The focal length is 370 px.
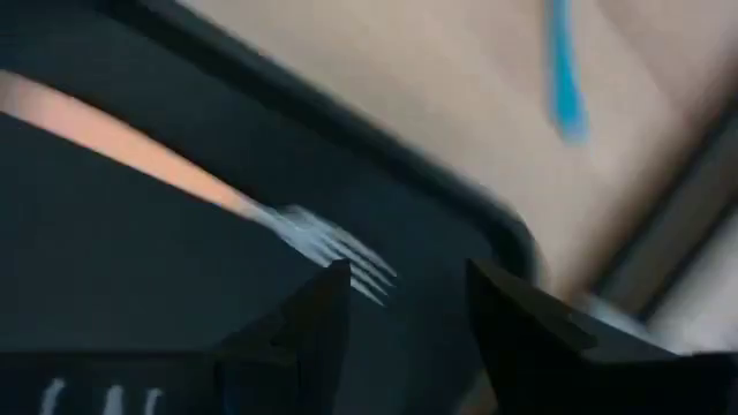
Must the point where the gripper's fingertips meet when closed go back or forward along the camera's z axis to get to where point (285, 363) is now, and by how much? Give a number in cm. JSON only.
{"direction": "back", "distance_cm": 5.7}

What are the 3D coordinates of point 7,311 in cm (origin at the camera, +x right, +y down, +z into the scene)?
(-19.0, 5.3, 19.3)

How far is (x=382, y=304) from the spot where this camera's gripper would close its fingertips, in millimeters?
141

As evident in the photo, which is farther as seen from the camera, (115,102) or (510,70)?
(510,70)

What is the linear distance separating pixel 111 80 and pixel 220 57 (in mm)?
51

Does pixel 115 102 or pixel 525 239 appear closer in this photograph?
pixel 115 102

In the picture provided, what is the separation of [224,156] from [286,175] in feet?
0.110

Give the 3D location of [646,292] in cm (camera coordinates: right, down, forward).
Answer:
(21.0, 6.2, 28.0)

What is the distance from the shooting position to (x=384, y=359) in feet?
0.844

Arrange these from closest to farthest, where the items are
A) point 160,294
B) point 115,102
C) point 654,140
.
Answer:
point 115,102 < point 160,294 < point 654,140

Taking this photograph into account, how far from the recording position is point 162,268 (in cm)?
20.4

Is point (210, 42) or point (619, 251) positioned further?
point (619, 251)

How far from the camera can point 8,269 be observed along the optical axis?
0.188 metres

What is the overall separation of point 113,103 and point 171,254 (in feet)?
0.266

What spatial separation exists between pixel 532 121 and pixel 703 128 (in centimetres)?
12.6

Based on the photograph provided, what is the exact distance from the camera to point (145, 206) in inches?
7.61

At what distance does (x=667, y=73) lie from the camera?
0.786ft

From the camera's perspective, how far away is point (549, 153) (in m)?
0.239

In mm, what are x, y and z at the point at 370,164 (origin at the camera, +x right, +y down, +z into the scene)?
(0, -26, 213)

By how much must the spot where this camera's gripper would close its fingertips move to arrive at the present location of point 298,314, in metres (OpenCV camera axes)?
(-0.024, 0.001, -0.039)

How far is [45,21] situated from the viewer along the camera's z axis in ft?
0.531

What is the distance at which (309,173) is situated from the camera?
207 mm

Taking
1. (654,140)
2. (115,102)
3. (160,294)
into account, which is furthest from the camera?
(654,140)

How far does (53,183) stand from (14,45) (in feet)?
0.204

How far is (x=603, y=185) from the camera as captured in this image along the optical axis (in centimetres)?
25.4

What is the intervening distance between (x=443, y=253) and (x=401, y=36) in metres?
0.132

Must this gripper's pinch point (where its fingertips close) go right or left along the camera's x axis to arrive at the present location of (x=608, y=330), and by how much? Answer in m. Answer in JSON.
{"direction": "right", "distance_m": 0.031}
